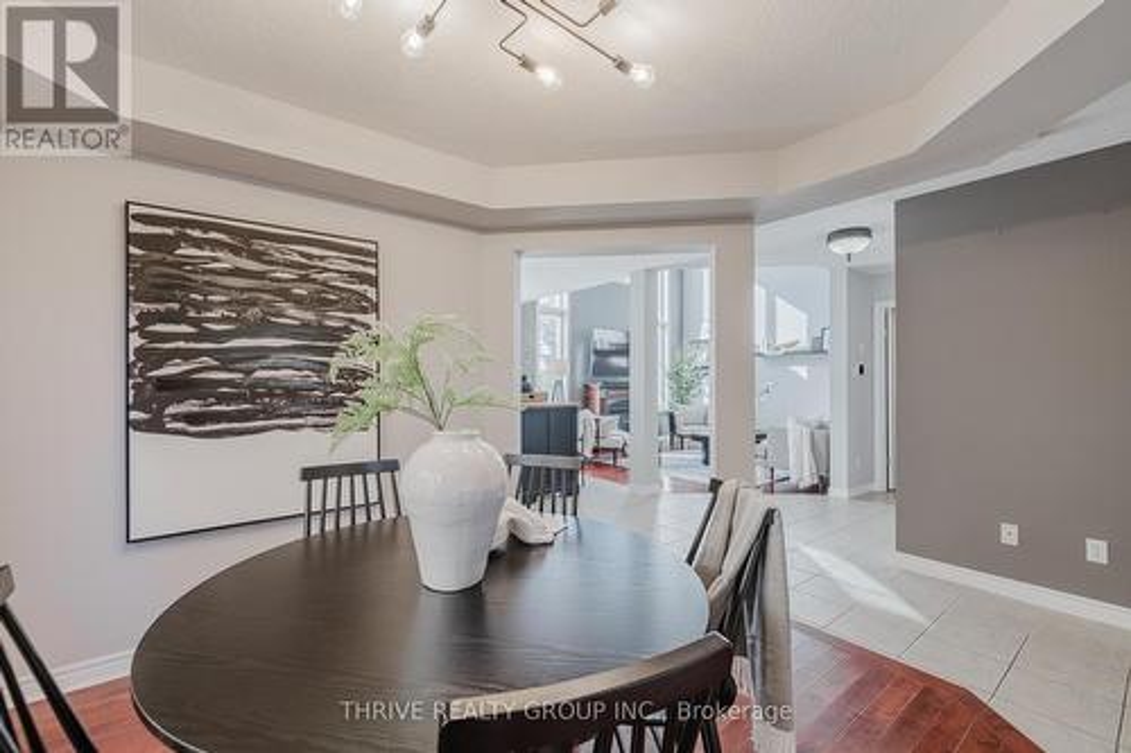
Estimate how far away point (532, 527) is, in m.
1.78
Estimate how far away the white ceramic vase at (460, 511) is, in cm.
139.0
